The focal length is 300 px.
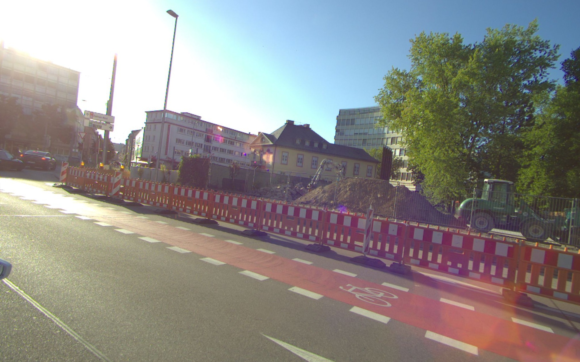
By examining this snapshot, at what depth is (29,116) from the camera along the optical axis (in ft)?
180

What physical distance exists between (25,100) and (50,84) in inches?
219

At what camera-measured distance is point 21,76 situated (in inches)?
2318

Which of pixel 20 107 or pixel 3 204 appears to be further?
pixel 20 107

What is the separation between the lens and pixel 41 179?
18.9 meters

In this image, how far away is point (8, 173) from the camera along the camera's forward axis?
67.5 ft

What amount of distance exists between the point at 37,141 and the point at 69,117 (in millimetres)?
9199

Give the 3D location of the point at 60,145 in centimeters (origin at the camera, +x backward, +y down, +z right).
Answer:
(-6468, -919, -5016)

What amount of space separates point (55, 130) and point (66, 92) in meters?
12.1

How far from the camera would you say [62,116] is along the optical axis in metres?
59.5

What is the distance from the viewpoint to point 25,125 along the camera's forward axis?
55727 mm

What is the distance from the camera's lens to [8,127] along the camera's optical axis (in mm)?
63223

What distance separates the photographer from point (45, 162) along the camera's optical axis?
27.0 meters

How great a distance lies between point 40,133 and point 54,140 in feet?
8.09

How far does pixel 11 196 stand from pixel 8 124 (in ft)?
204

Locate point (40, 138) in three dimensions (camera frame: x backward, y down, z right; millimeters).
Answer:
(-58054, -9469, -48850)

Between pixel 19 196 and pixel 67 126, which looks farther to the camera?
pixel 67 126

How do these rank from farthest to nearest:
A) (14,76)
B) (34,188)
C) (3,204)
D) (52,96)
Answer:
(52,96)
(14,76)
(34,188)
(3,204)

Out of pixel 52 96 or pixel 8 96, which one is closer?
pixel 8 96

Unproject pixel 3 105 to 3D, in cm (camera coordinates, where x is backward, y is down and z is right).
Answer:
(-5207, -1408, -5036)

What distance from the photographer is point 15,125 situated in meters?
55.0

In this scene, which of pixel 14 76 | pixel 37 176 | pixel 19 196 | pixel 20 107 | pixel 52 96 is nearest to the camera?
pixel 19 196

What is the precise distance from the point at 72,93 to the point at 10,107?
40.0 ft
